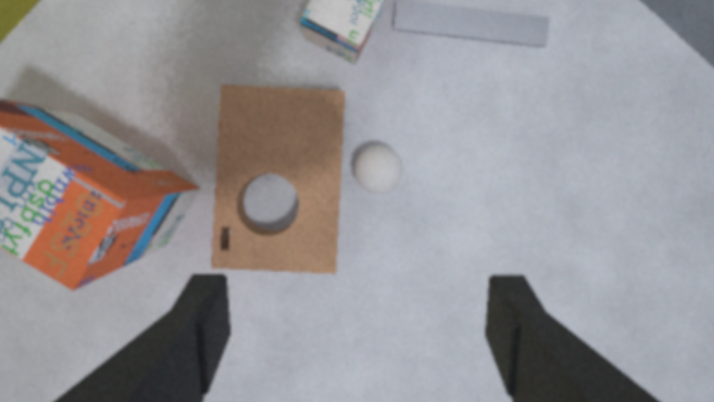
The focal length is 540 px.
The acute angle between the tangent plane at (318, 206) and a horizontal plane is 0°.
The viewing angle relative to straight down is 4°.
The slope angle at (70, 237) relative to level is 0°.
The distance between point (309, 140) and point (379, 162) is 0.057 meters.
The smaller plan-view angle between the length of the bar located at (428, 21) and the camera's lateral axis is 6°.
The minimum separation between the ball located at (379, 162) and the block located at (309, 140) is 0.011 meters.
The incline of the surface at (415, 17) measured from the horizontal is 0°.
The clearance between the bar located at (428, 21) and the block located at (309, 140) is 0.070 meters.
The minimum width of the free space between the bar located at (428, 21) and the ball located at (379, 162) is 0.099 meters.
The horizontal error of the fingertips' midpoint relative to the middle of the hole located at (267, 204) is 0.058 meters.
